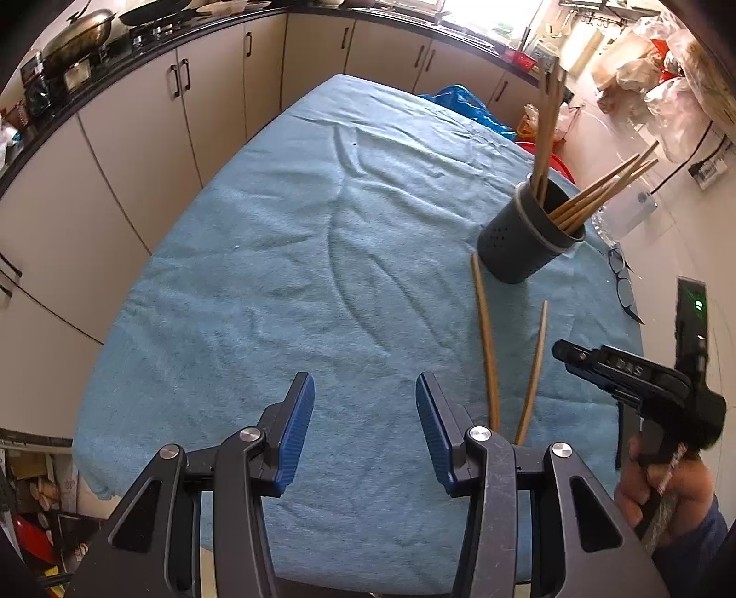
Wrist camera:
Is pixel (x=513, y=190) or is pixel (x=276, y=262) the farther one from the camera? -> pixel (x=513, y=190)
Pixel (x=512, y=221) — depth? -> 23.3 cm
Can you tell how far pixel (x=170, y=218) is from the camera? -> 88.9 cm
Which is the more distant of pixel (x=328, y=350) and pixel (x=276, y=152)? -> pixel (x=276, y=152)
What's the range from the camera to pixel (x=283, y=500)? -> 15.6 cm
